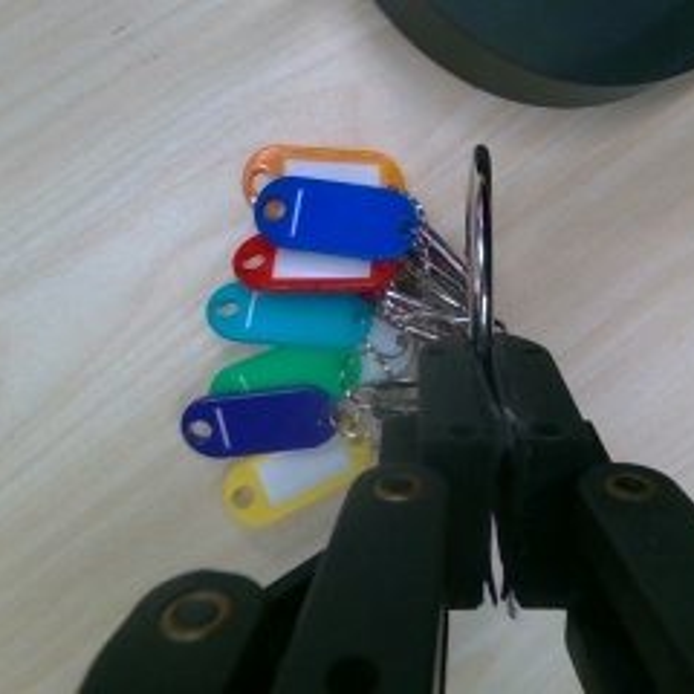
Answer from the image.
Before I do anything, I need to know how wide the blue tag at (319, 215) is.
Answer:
I'd estimate 1.8 cm.
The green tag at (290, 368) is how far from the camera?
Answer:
It's roughly 18.6 cm from the lens.
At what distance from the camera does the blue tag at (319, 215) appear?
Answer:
Approximately 16.1 cm.
